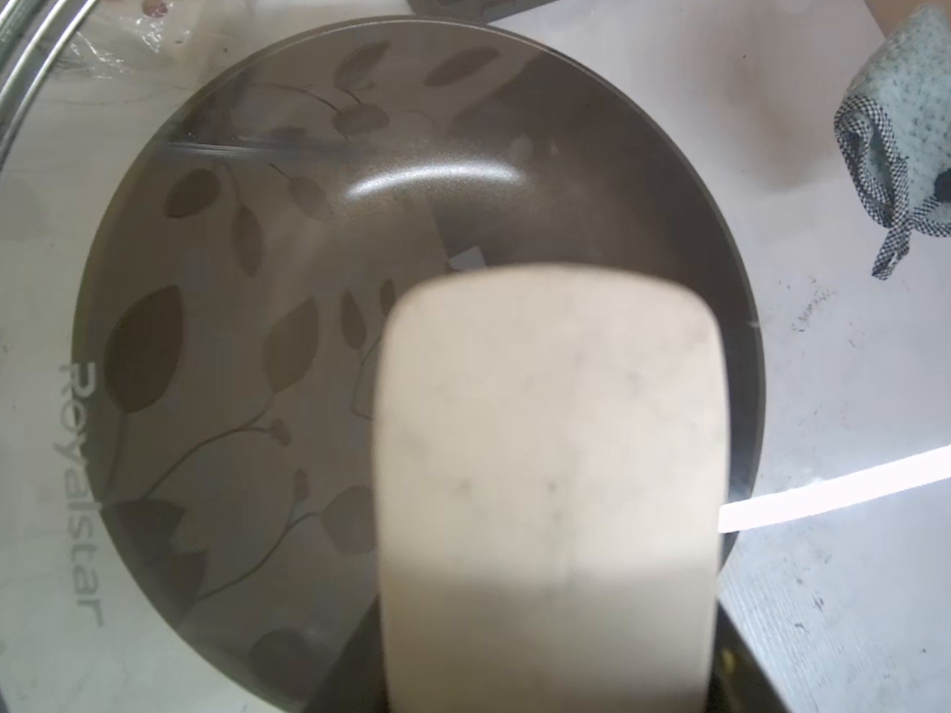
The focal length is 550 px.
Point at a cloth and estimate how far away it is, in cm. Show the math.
Location: (915, 122)
Endpoints: (890, 36), (943, 236)
Apparent span = √((943 - 890)² + (236 - 36)²) = 207 px
True span ≈ 13.1 cm
Depth = focal length × true span / apparent span = 550 × 13.1 / 207 = 34.8 cm
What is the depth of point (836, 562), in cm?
38.3
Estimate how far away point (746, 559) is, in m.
0.360
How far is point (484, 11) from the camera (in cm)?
41.2
